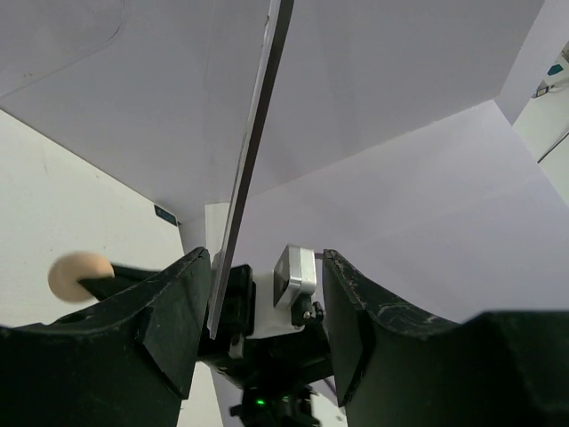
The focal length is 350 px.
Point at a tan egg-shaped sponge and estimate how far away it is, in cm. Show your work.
Position in the image: (72, 267)
Edges: (56, 296), (98, 254)
Size in the image = √((98 - 56)² + (296 - 254)²) = 59 px
Actual size ≈ 4.2 cm
Distance = focal length · actual size / size in the image = 350 · 4.2 / 59 = 24.9 cm
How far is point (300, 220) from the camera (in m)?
0.968
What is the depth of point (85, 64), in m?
0.508
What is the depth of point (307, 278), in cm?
26.3
